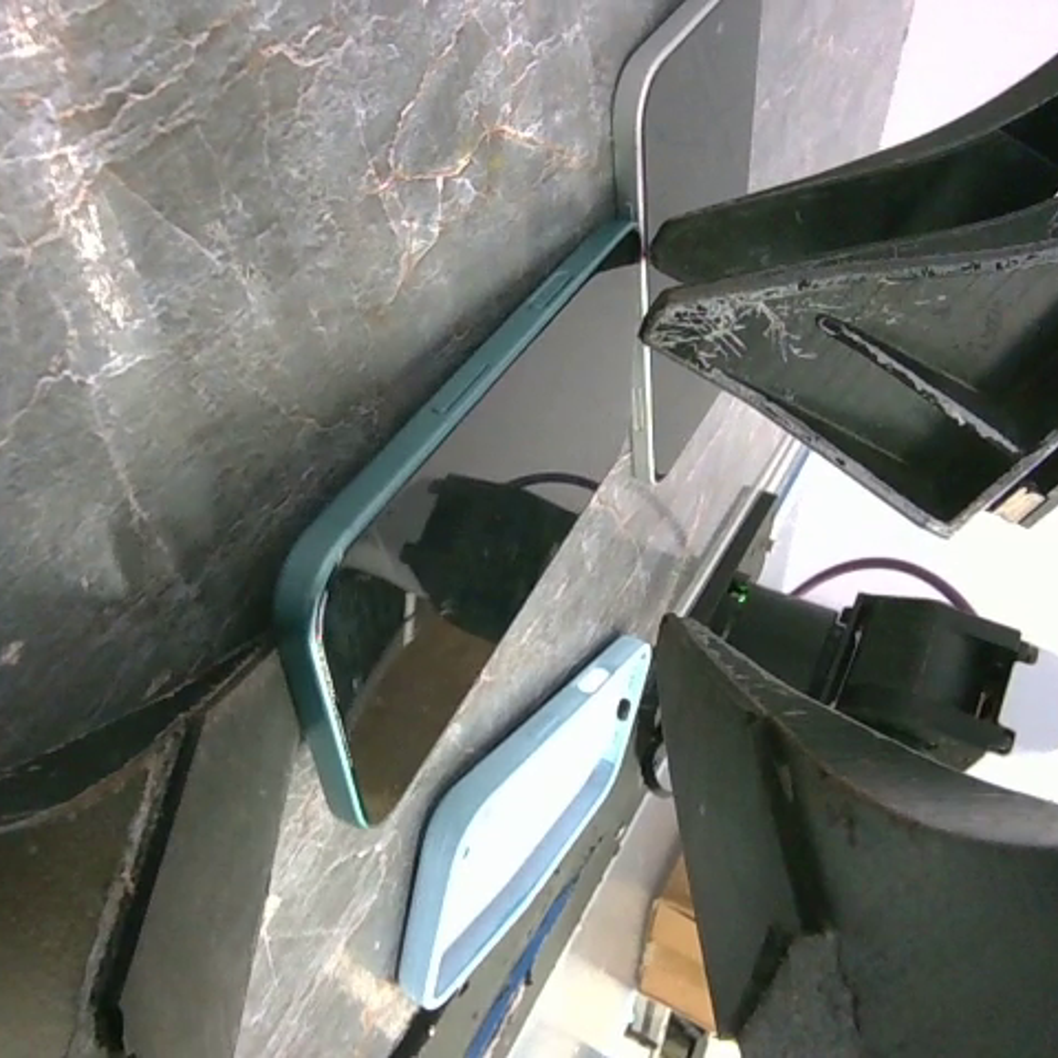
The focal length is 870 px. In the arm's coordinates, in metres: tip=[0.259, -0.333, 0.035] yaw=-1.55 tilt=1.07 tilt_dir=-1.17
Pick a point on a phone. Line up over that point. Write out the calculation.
Phone: at (430, 552)
Going straight down, the gripper lands at: (391, 609)
Gap right in the image ≈ 0.015 m
Gap up in the image ≈ 0.004 m
Image right, in the arm's axes = (cos(yaw), sin(yaw)) = (cos(-1.55), sin(-1.55)) = (0.021, -1.000)
Image up, in the arm's axes = (-sin(yaw), cos(yaw)) = (1.000, 0.021)
Move = gap right · image right + gap up · image up = 0.015 · (0.021, -1.000) + 0.004 · (1.000, 0.021) = (0.004, -0.015) m
Target = tip + move = (0.259, -0.333) + (0.004, -0.015) = (0.263, -0.348) m
Length of the move = √(0.004² + (-0.015)²) = 0.016 m
Already lined up (within 0.02 m)? 0.016 < 0.02, so yes
